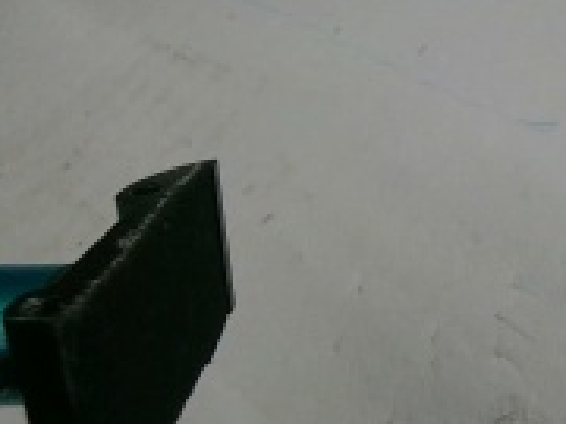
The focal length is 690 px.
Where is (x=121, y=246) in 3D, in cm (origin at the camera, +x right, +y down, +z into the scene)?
(-1.7, 0.4, 7.9)

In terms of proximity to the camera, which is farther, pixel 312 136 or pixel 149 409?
pixel 312 136

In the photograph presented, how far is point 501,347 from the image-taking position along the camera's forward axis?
0.188 m

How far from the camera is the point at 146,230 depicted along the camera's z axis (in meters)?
0.082

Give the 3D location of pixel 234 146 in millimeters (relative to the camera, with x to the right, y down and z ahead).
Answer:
(-17, -24, 258)

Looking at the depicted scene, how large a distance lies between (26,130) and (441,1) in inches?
6.80

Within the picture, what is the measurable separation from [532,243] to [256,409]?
9.4 centimetres

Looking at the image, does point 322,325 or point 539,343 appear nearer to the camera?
point 539,343

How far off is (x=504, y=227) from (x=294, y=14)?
0.447 feet

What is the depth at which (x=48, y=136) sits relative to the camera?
0.946 ft

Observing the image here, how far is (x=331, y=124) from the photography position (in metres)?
0.250

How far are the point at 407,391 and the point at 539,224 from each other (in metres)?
0.065

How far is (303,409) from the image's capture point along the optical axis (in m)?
0.198

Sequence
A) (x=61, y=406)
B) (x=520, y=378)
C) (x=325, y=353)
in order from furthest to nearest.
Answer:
(x=325, y=353), (x=520, y=378), (x=61, y=406)

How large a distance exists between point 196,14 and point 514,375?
0.205 meters

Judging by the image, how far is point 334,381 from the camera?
0.199 metres

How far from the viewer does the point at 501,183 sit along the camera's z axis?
0.707 ft

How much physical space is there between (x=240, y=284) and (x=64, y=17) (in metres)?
0.173

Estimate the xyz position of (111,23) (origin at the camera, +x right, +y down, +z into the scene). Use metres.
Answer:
(-0.074, -0.084, 0.318)

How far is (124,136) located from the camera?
277 millimetres

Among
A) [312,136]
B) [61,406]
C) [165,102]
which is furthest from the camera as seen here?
[165,102]

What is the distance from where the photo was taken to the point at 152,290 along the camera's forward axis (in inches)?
3.25

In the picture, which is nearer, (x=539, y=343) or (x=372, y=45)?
(x=539, y=343)
